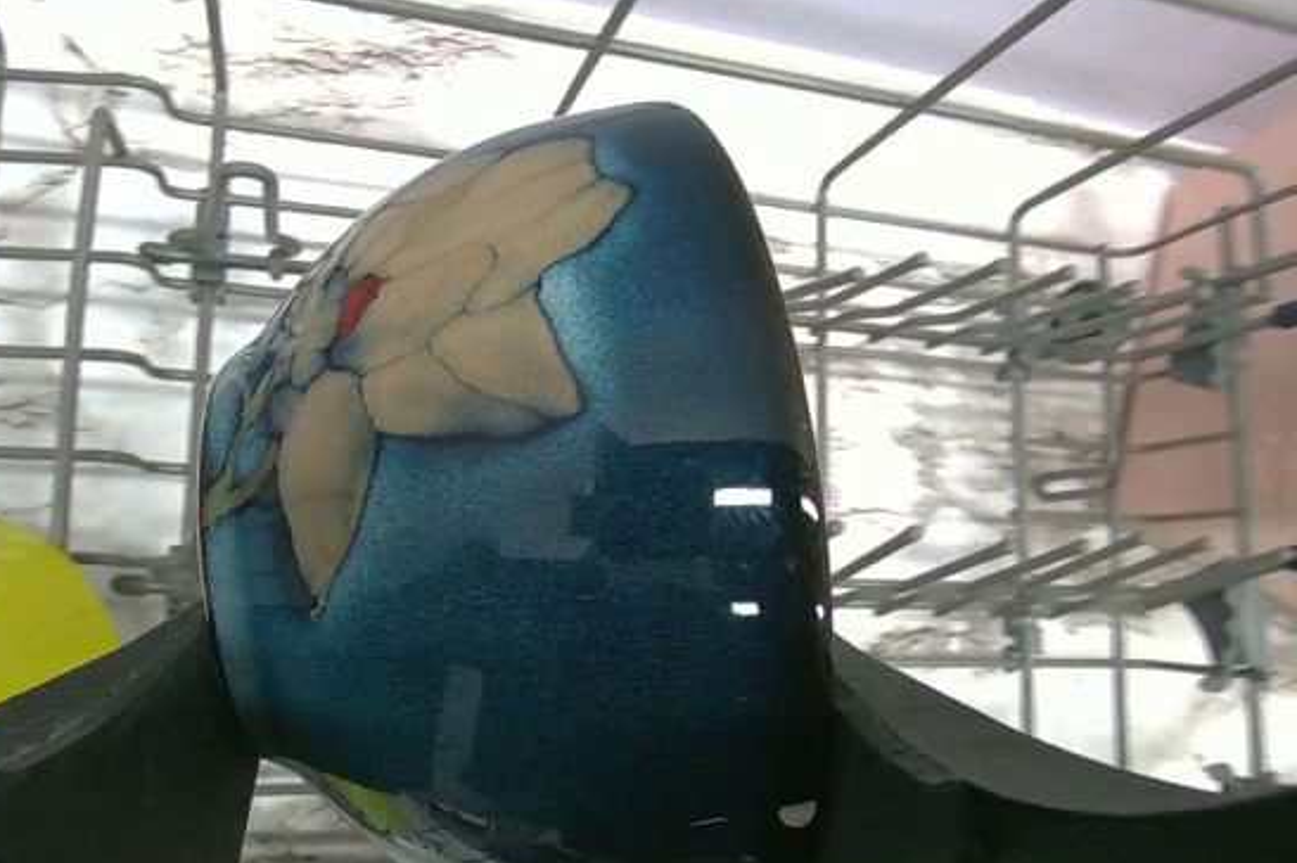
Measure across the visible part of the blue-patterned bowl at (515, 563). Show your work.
Actual size ≈ 7.4 cm
Edges: (206, 564), (818, 496)
Size in pixels = sqrt((818 - 206)^2 + (564 - 496)^2) = 616 px
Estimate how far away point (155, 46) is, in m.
0.338
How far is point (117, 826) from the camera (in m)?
0.092
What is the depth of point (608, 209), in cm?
10.1
